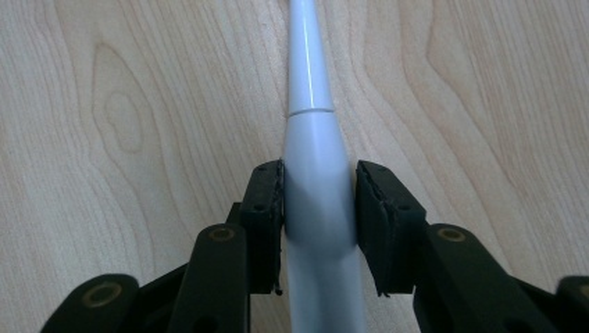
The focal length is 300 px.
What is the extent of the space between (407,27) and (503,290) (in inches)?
3.98

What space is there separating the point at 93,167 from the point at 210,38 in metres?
0.067

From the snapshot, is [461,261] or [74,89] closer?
[461,261]

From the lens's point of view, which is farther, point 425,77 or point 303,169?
point 425,77

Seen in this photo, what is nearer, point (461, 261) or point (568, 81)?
point (461, 261)

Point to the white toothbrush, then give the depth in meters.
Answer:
(316, 188), 0.086 meters

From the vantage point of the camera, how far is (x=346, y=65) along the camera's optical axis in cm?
11.7

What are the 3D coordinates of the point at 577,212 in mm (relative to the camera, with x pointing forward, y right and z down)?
(116, 110, 18)

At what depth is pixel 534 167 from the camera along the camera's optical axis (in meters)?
0.116

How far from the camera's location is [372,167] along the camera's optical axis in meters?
0.093

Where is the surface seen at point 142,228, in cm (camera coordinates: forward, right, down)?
(11.4, -5.8, 2.4)

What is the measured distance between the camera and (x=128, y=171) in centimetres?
11.5

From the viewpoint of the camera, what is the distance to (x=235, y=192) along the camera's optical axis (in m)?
0.115

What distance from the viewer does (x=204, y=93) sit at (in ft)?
0.380

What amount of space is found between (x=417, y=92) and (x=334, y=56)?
0.116ft

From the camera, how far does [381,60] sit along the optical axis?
117 millimetres

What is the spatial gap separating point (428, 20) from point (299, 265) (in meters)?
0.105

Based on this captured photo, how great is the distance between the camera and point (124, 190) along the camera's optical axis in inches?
4.51
